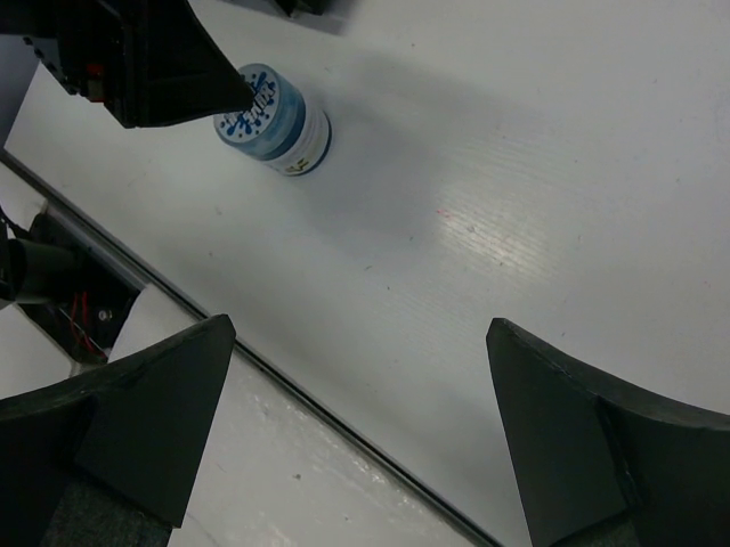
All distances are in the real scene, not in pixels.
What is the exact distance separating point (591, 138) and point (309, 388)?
0.27 meters

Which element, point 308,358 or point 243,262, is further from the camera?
point 243,262

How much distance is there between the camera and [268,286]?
1.247ft

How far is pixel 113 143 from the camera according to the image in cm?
49.0

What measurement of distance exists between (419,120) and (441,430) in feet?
0.74

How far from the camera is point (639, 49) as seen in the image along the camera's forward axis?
0.28 meters

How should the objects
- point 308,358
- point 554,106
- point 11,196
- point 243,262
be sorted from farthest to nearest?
point 11,196
point 243,262
point 308,358
point 554,106

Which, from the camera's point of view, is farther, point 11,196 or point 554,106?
point 11,196

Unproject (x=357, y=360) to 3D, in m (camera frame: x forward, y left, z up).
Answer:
(0.338, 0.013, -0.068)

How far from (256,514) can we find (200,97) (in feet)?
1.02

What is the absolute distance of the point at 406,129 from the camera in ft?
1.13

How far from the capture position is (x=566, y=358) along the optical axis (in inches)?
4.20

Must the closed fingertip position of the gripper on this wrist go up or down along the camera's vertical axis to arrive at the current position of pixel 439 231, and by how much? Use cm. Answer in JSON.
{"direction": "up", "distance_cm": 4.7}

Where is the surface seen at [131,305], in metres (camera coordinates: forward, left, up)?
(0.437, 0.239, -0.035)

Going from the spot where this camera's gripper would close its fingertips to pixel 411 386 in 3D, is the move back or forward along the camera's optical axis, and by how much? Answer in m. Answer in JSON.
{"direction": "forward", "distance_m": 0.170}

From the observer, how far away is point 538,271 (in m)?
0.29

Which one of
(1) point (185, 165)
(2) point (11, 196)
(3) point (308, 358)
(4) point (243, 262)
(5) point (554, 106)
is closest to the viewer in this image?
(5) point (554, 106)

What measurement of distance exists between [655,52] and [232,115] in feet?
0.94

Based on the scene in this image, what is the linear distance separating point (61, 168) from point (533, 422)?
0.61m

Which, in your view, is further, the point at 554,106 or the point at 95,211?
the point at 95,211

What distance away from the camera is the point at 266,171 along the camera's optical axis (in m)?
0.40

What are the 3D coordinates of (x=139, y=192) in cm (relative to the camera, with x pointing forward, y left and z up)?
(46.2, 24.5, 8.2)

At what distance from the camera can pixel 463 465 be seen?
298mm

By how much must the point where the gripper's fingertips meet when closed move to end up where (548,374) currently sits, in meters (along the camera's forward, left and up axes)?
(-0.051, -0.044, -0.004)

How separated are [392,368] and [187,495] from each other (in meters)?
0.22

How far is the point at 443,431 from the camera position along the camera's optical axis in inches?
12.04

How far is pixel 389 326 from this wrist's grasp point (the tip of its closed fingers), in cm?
18.4
